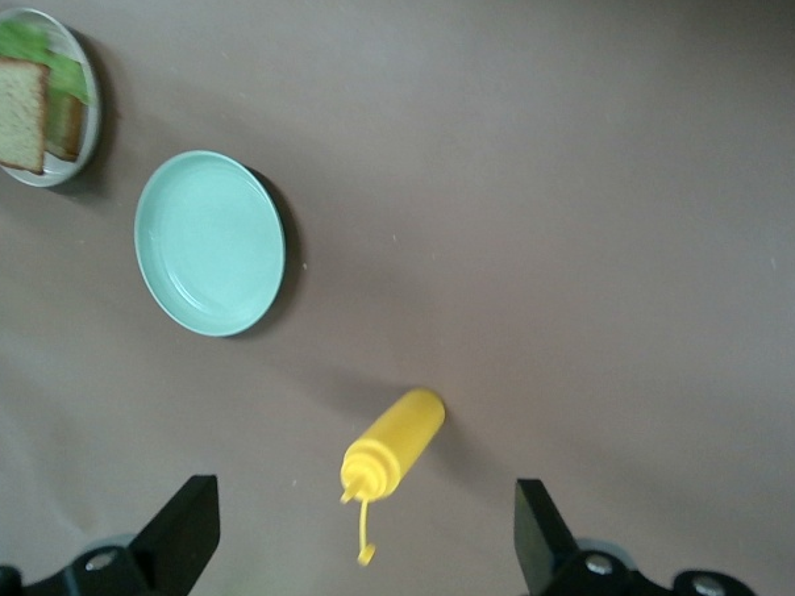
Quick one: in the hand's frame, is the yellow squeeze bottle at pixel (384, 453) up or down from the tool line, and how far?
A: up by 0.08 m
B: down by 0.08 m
B

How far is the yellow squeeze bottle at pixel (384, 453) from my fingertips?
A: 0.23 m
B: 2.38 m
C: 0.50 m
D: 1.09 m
A

